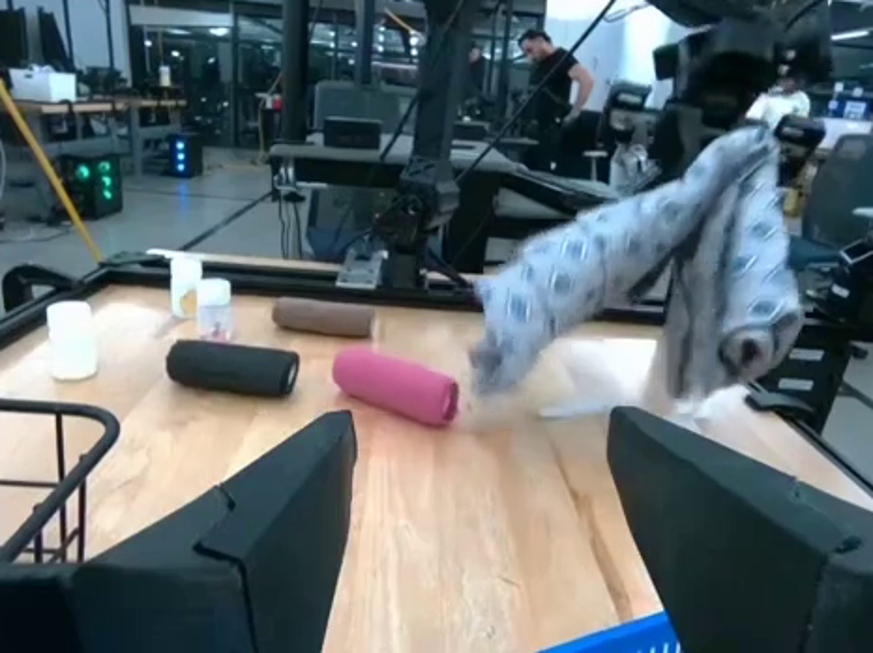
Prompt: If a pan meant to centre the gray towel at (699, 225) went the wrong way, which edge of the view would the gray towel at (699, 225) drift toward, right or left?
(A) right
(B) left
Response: A

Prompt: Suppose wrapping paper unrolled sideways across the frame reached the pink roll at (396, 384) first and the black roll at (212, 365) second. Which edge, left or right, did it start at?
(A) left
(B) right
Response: B

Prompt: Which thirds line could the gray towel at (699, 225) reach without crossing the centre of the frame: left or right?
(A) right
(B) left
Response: A

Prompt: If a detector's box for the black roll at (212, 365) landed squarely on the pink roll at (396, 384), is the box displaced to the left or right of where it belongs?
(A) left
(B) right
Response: B

